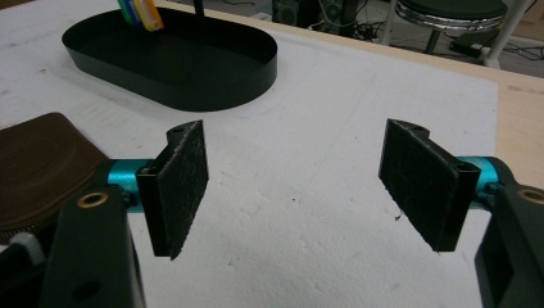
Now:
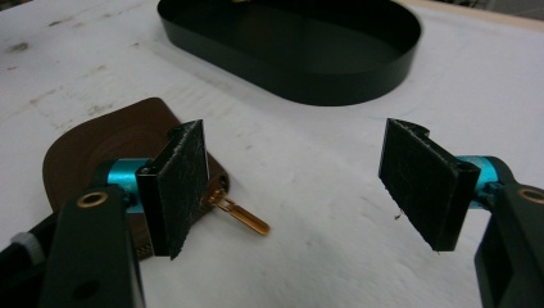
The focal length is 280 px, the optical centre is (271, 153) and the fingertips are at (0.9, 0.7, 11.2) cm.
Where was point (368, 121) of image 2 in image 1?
[237, 120]
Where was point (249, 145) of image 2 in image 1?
[140, 145]
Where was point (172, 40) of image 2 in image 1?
[78, 66]
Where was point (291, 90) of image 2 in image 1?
[179, 101]
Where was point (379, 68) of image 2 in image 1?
[246, 78]
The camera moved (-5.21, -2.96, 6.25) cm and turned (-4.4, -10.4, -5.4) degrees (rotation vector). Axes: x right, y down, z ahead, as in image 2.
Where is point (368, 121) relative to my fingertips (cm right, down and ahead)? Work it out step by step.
Same point in image 1: (237, 120)
Lens distortion: small
With the camera's turn undone = (237, 120) rotated by (4.4, 10.4, 5.4) degrees = (292, 97)
Parallax in x = 292 - 368 = -76 px
Pixels from centre = 292 - 271 = 21 px
Depth = (focal length * move right - pixels from centre * move ahead) / parallax = (280 * (-5.21) - 21 * 6.25) / (-76) = (-1458.8 - 131.25) / (-76) = -1590.05 / (-76) = 20.9 cm
Right of the camera = (x - centre x) * depth / focal length = (368 - 271) * 20.9 / 280 = 7.2 cm
Down from the camera = (y - centre y) * depth / focal length = (121 - 153) * 20.9 / 280 = -2.4 cm
Offset = (right, down, depth) - fingertips = (7.2, -2.4, 20.9) - (0.9, 0.7, 11.2) = (6.3, -3.1, 9.7) cm
If I closed now, would that point be between the fingertips? no
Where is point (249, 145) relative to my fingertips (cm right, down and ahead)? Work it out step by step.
Same point in image 1: (140, 145)
Lens distortion: small
With the camera's turn undone = (140, 145) rotated by (4.4, 10.4, 5.4) degrees = (199, 115)
Parallax in x = 199 - 249 = -50 px
Pixels from centre = 199 - 271 = -72 px
Depth = (focal length * move right - pixels from centre * move ahead) / parallax = (280 * (-5.21) - (-72) * 6.25) / (-50) = (-1458.8 - (-450)) / (-50) = -1008.8 / (-50) = 20.2 cm
Right of the camera = (x - centre x) * depth / focal length = (249 - 271) * 20.2 / 280 = -1.6 cm
Down from the camera = (y - centre y) * depth / focal length = (145 - 153) * 20.2 / 280 = -0.6 cm
Offset = (right, down, depth) - fingertips = (-1.6, -0.6, 20.2) - (0.9, 0.7, 11.2) = (-2.5, -1.3, 9.0) cm
If I closed now, would that point be between the fingertips? no
